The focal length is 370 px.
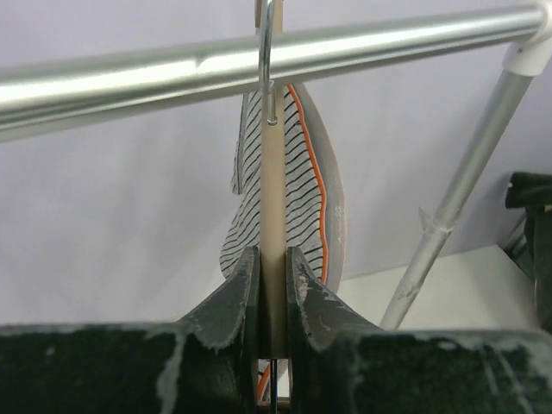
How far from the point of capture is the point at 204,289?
0.62 meters

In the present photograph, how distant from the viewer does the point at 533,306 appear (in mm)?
738

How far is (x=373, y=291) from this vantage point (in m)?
0.73

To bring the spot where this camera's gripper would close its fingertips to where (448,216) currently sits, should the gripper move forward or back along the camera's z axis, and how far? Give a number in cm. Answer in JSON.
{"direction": "forward", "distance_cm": 19.3}

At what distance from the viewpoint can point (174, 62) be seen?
0.11 metres

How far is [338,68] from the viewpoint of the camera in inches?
5.81

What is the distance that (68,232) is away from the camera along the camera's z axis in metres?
0.46

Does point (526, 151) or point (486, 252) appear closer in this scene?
point (526, 151)

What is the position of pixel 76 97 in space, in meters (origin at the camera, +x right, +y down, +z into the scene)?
(-0.056, -0.030, 0.104)

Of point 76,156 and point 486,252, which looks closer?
point 76,156

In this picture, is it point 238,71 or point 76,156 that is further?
point 76,156

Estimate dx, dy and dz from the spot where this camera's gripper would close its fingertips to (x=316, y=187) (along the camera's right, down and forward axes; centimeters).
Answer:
(1.9, -2.8, 2.3)

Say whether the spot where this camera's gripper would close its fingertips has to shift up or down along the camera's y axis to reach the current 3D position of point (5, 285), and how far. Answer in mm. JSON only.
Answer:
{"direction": "down", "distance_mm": 82}

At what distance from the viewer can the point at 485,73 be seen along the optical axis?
509mm

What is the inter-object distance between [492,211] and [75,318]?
0.79m

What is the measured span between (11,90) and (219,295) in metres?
0.08

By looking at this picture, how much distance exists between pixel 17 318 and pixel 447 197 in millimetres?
580

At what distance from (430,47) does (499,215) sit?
2.406 ft

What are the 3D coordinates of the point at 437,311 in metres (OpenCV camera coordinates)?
(0.310, 0.201, 0.708)

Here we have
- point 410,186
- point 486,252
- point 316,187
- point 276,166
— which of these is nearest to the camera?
point 276,166

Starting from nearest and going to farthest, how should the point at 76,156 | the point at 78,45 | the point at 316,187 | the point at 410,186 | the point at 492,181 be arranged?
the point at 316,187, the point at 78,45, the point at 76,156, the point at 410,186, the point at 492,181

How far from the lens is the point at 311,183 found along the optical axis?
172mm

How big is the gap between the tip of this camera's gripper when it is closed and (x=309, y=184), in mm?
40

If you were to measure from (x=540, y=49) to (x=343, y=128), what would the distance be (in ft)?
0.92

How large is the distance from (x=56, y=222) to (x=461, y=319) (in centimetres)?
69.3

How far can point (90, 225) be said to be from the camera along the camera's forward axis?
463 millimetres

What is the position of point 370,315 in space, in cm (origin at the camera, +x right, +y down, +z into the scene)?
(17.5, 20.1, 68.7)
